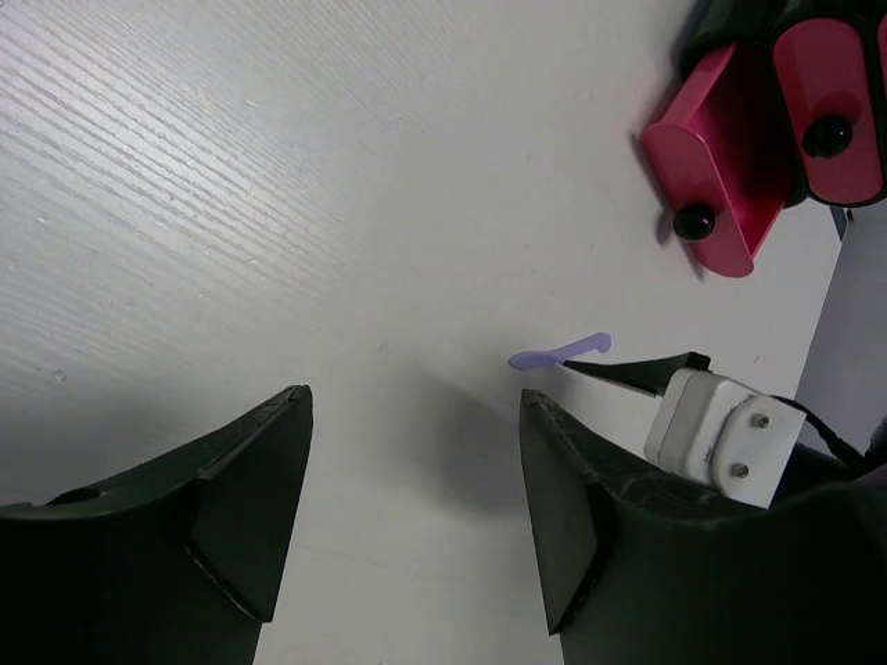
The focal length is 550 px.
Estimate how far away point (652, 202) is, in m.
0.43
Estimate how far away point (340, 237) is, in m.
0.26
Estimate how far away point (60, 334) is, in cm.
19.7
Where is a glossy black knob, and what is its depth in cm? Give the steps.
Pixel: (829, 135)
Edges: (827, 117), (827, 158)
Size in the image = 158 − 117 = 41 px
True size ≈ 2.9 cm
Distance from the camera = focal length × true size ÷ size in the image = 550 × 2.9 ÷ 41 = 38.9 cm
